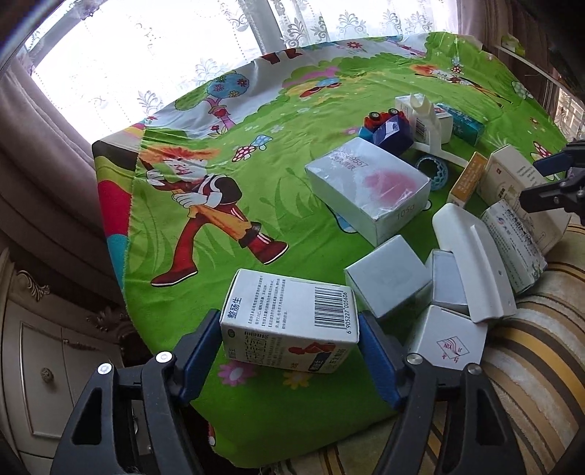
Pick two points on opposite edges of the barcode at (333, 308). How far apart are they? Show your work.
Actual span ~ 1.6 cm
Opposite edges: (314, 308), (344, 308)
Span in the image = 344 - 314 = 30 px
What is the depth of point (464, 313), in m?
0.094
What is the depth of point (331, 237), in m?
0.181
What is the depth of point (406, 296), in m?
0.105
